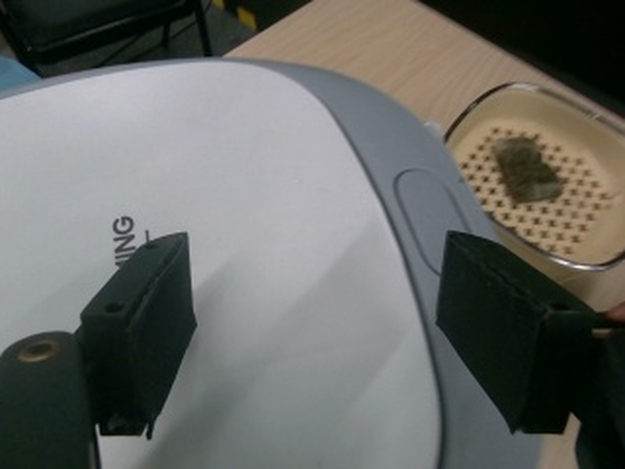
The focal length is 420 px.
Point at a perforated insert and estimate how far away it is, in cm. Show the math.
Pixel: (553, 223)
Edges: (473, 134), (591, 226)
Size in pixels = sqrt((591 - 473)^2 + (226 - 134)^2) = 150 px
Physical size: about 11.0 cm
Depth = focal length * physical size / size in pixels = 420 * 11.0 / 150 = 30.8 cm
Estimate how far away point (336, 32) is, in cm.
56.2
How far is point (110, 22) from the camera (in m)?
0.917
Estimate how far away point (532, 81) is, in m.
0.539
